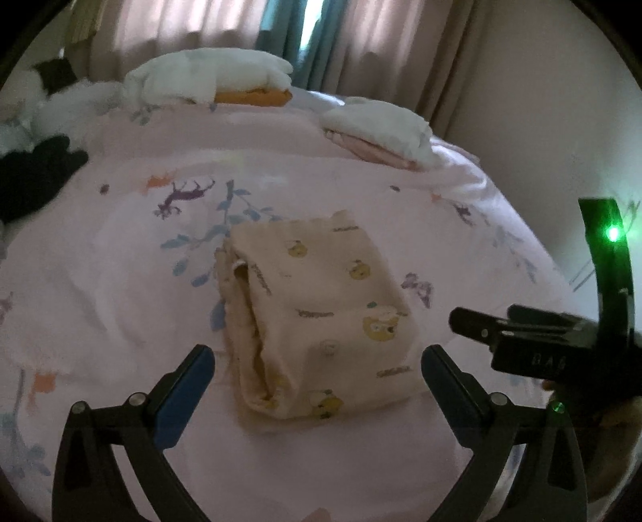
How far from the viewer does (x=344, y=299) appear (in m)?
0.222

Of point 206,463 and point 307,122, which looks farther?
point 307,122

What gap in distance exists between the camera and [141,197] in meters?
0.302

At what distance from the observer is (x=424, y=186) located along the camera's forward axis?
518 mm

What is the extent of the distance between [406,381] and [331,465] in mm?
92

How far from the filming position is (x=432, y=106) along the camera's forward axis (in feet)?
3.702

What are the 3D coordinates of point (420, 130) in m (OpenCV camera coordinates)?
(0.245, -0.354, 0.499)

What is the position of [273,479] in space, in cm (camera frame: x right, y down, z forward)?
(-3.2, 13.9, 12.3)

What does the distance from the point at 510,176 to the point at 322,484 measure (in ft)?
4.627

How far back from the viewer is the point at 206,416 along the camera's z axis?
0.464ft

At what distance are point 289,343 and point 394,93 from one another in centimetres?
147.2

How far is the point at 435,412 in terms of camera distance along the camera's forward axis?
7.08 inches

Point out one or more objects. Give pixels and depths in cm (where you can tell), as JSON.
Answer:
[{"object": "black garment", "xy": [36, 176]}, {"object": "pink printed bed cover", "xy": [120, 281], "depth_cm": 20.0}]

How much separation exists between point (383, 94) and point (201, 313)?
143.4 cm

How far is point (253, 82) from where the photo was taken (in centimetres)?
52.4

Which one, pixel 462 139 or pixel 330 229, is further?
pixel 462 139

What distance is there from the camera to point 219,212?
310mm

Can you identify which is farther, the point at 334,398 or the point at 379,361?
the point at 379,361
